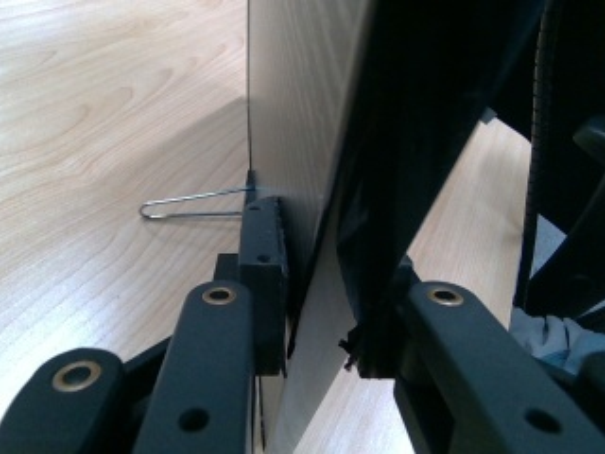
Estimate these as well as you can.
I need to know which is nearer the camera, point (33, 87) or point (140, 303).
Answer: point (140, 303)
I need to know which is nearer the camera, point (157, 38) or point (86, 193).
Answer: point (86, 193)
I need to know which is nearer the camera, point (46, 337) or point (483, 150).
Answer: point (46, 337)
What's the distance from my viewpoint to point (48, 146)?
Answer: approx. 251mm
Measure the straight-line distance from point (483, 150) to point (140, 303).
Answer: approx. 429mm
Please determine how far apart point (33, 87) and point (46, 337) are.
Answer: approx. 189mm
